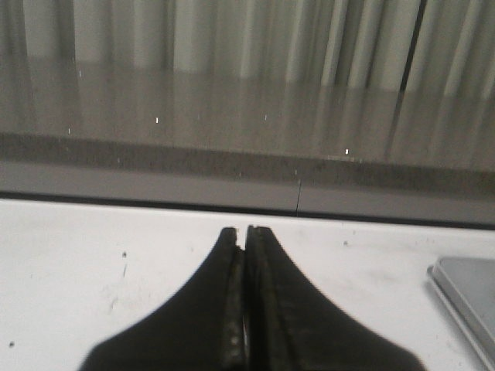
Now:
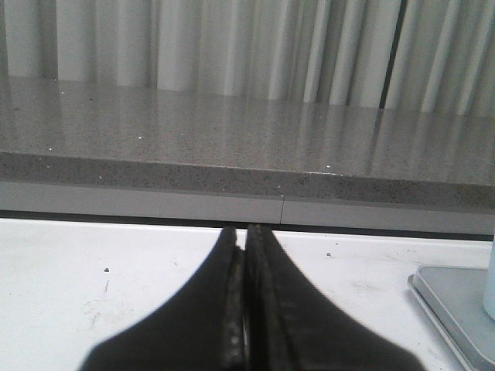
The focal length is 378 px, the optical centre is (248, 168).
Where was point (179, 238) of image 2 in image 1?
[196, 223]
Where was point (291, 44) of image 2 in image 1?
[311, 24]
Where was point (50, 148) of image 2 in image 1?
[69, 130]
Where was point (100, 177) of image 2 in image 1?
[118, 160]
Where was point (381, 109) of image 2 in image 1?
[402, 92]
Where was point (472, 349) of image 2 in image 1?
[492, 344]
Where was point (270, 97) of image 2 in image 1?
[287, 79]
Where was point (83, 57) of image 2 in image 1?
[100, 38]
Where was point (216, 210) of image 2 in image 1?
[232, 195]
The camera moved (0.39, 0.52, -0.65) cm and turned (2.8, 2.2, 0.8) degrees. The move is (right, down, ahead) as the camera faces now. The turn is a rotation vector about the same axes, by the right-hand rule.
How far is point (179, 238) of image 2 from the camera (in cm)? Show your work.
Match in image 1: (196, 223)
Lens distortion: small
Corrected for the turn = (196, 223) rotated by (-2.8, -2.2, -0.8) degrees = (182, 243)
Disparity in y = 243 - 238 = 5 px, too small to triangulate
Depth ≈ 51.5 cm
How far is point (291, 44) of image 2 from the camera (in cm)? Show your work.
Match in image 1: (311, 24)
Lens distortion: small
Corrected for the turn = (311, 24) rotated by (-2.8, -2.2, -0.8) degrees = (293, 45)
Disparity in x = 293 - 291 = 2 px, too small to triangulate
Depth ≈ 99.1 cm
